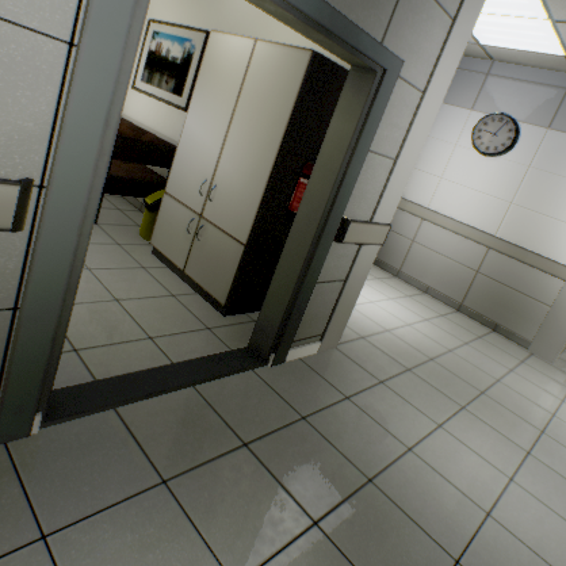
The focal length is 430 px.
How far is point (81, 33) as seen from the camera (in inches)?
50.4

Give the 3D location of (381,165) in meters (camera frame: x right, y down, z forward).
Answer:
(0.68, -0.83, 2.96)

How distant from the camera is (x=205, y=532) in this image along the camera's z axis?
1876 mm

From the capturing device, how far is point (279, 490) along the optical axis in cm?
221

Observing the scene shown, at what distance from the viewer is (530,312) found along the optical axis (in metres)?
5.61

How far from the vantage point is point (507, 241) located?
565 cm

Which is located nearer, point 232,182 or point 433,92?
point 433,92

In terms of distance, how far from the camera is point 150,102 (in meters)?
5.10

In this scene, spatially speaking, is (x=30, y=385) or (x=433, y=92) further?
(x=433, y=92)

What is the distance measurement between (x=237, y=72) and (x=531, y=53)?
3762 millimetres

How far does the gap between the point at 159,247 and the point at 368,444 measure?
2.48 m

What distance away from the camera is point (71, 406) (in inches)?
84.5

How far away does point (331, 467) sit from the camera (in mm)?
2477

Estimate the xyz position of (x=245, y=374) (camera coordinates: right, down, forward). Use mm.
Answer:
(-252, 583, 2966)

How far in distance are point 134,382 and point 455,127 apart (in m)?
5.54

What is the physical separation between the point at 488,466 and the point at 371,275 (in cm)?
353

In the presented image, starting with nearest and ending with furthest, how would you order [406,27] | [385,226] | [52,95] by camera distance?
[52,95] → [406,27] → [385,226]

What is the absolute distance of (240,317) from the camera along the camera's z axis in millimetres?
3670

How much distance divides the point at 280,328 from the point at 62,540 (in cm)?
171

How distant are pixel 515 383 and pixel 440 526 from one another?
101 inches

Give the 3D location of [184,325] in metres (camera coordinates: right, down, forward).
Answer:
(-0.73, 0.29, 3.24)

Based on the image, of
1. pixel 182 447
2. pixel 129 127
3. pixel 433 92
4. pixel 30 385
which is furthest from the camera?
pixel 129 127

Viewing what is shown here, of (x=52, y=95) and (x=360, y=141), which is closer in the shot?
(x=52, y=95)
